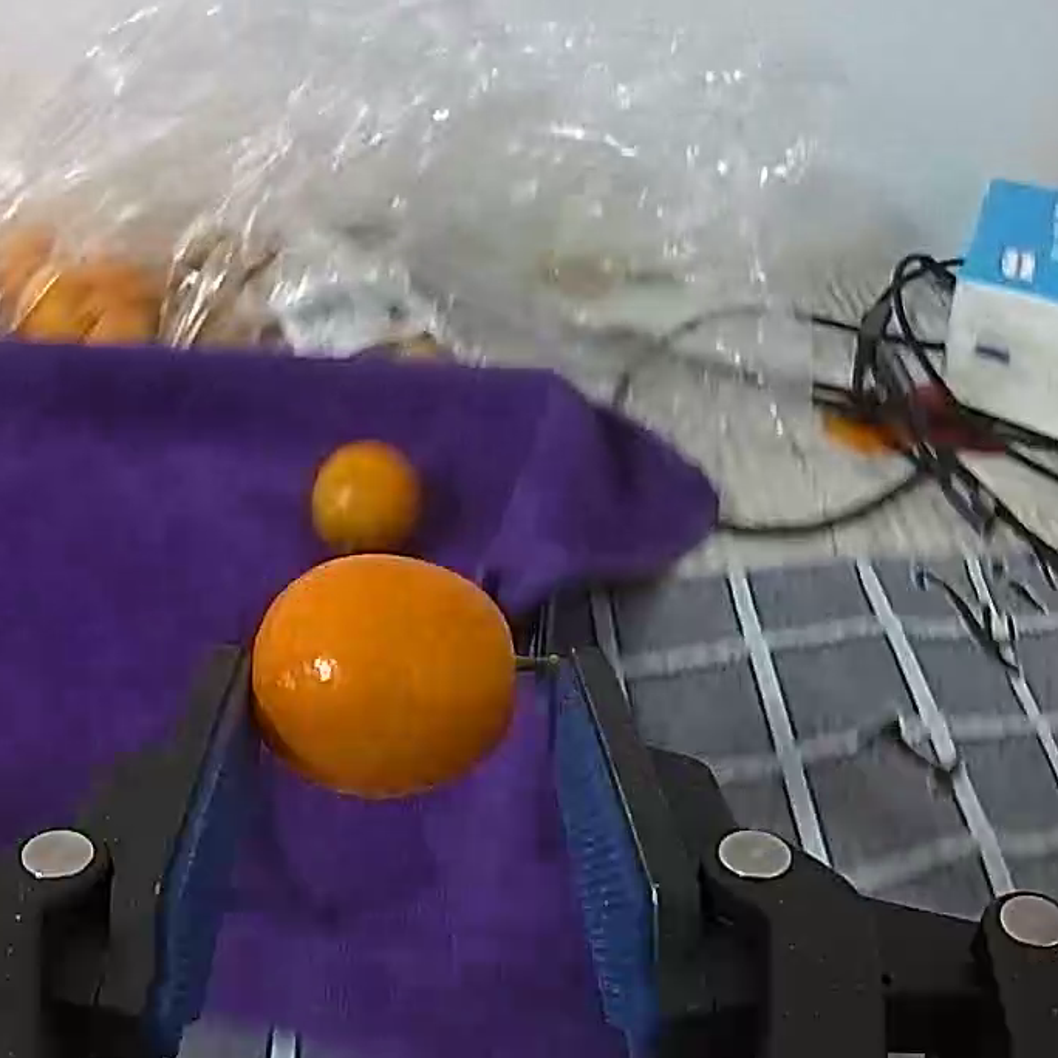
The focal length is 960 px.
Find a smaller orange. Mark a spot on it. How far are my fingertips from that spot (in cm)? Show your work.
Where the fingertips would meet: at (413, 693), depth ≈ 12.9 cm
Smaller orange: at (385, 631), depth ≈ 10.7 cm
Ahead = object depth - fingertip depth = 10.7 - 12.9 = -2.2 cm
Right of the fingertips ≈ -0.3 cm
Down from the fingertips ≈ -1.4 cm
Distance = √(ahead² + right² + down²) = √((-2.2)² + (-0.3)² + (-1.4)²) = 2.6 cm
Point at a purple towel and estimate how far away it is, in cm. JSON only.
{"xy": [16, 616], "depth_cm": 27.8}
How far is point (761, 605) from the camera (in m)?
0.27
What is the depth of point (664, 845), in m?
0.08
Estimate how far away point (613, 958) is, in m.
0.08
